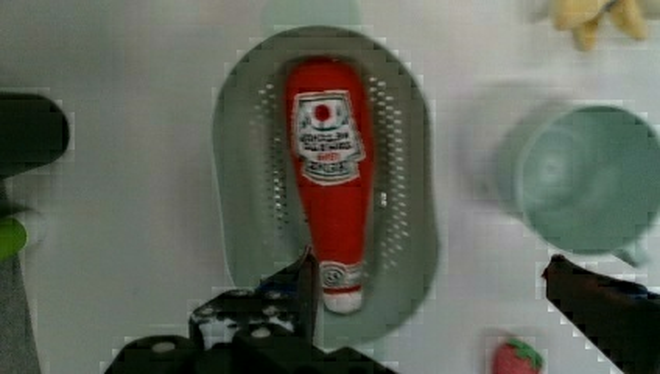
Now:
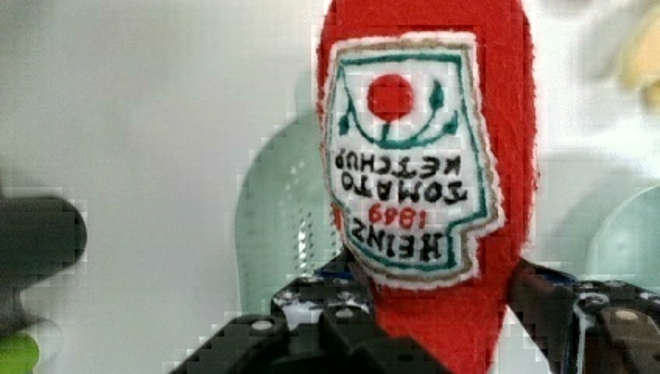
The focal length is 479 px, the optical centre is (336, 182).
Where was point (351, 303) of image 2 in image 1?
on the gripper
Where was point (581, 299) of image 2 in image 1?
on the gripper
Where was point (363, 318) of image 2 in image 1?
on the gripper
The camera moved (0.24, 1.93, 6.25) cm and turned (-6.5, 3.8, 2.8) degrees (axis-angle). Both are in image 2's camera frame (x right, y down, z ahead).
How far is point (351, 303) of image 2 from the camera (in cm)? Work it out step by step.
Match in image 1: it moves with the camera, so can't triangulate
Depth by eye ≈ 11.9 cm
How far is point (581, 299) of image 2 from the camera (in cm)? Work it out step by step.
Match in image 1: it moves with the camera, so can't triangulate
Depth by eye ≈ 12.3 cm
